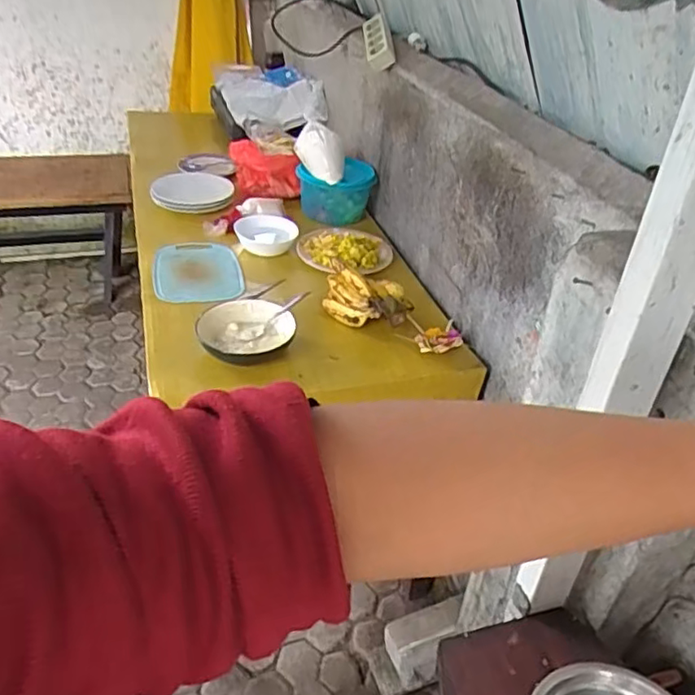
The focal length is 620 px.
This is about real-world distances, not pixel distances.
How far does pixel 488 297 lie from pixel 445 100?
15.94 inches

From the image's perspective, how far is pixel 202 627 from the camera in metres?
0.236

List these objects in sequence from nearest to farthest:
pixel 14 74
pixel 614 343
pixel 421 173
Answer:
pixel 614 343 → pixel 421 173 → pixel 14 74

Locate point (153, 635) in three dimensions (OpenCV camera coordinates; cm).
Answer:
(-7.2, 10.6, 22.8)

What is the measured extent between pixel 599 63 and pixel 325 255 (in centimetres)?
67.8

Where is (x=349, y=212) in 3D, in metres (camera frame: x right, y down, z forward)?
(0.005, -0.348, 1.601)

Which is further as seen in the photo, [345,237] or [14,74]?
[14,74]

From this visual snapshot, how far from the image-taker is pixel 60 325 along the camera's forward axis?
2.328 meters

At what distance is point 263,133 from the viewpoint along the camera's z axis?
173.3 cm

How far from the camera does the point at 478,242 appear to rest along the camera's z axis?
116.8 centimetres

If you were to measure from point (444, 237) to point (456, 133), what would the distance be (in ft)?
0.698

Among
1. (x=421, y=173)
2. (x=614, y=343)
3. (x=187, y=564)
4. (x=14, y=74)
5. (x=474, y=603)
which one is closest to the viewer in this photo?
(x=187, y=564)

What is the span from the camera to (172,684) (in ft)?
0.805

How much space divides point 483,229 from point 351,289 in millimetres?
273

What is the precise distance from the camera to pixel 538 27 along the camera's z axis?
0.970m

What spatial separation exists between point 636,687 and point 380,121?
4.306 ft

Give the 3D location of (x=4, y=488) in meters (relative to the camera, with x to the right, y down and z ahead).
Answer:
(-0.115, 0.047, 0.207)

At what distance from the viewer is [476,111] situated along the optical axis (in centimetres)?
114.5

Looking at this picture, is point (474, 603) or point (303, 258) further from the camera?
point (303, 258)

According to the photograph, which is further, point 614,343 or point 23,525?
point 614,343

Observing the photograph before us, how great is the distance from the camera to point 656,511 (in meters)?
0.272

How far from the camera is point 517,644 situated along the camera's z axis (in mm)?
765

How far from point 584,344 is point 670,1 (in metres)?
0.400
